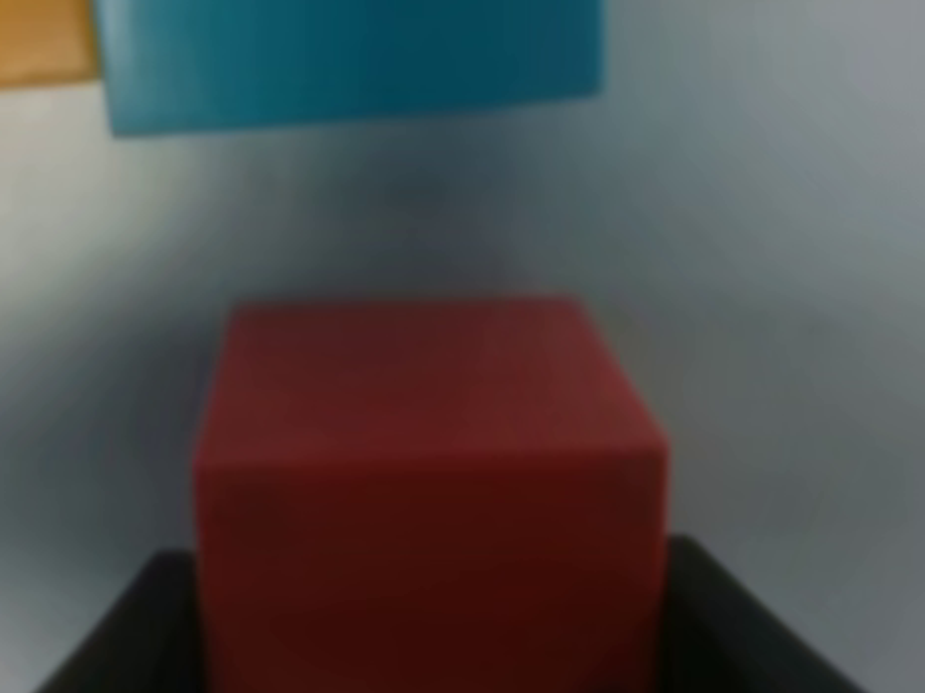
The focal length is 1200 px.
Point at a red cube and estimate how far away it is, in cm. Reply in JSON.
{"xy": [430, 478], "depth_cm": 10.2}
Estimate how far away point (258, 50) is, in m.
0.10
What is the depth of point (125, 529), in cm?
14.2
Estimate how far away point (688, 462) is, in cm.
14.5
